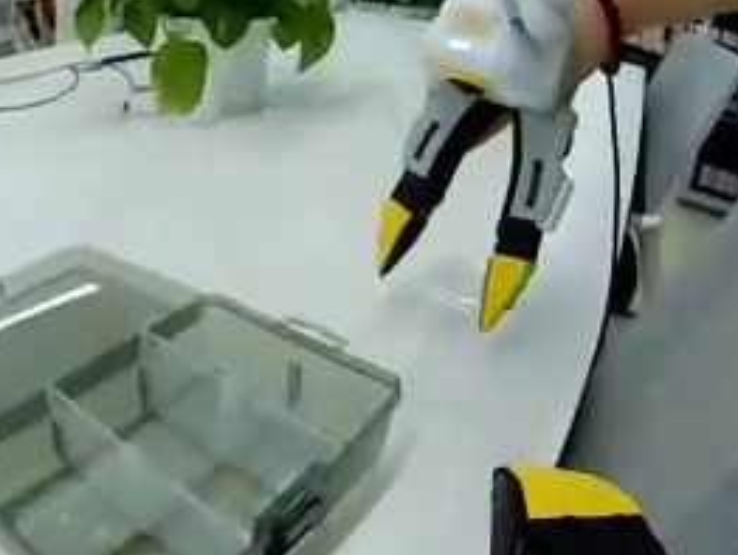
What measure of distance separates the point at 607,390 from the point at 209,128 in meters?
0.531

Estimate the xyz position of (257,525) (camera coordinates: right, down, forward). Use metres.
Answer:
(-0.033, 0.084, 0.188)

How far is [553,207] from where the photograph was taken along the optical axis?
12.57 inches

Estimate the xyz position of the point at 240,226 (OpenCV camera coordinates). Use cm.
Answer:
(-10.2, -4.1, 46.8)

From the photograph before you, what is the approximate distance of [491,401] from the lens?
0.328 meters

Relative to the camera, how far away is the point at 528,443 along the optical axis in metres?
0.302

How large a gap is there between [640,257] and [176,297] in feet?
3.571

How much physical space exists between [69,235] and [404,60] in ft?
2.973

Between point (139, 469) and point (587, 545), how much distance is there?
6.43 inches

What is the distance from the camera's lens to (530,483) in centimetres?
10.9

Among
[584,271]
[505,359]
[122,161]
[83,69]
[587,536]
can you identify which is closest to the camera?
[587,536]

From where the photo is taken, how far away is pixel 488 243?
49.2 centimetres

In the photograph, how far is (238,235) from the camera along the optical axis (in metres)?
0.453

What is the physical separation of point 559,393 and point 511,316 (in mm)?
78

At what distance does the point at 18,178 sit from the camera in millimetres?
497

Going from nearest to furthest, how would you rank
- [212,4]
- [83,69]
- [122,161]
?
1. [122,161]
2. [212,4]
3. [83,69]

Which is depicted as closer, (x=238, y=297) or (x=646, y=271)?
(x=238, y=297)

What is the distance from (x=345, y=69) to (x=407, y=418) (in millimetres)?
860

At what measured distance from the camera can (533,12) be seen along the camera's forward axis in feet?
0.805

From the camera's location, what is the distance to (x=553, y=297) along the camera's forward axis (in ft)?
1.417

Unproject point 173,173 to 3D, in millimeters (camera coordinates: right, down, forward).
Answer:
(-188, -101, 546)

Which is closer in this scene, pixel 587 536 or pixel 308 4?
pixel 587 536

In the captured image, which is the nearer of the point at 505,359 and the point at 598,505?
the point at 598,505
